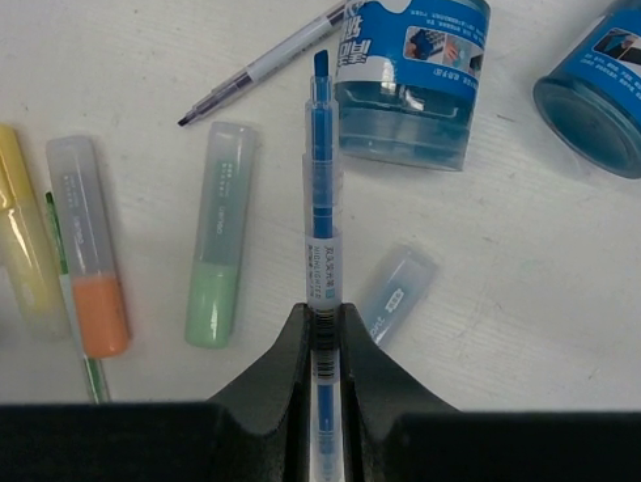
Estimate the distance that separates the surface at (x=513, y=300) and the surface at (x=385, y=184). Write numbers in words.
Four inches
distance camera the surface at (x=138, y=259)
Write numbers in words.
Eleven inches
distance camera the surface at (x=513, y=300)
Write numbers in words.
Eleven inches
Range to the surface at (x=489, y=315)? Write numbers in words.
Eleven inches
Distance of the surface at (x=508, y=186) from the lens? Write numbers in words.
Ten inches
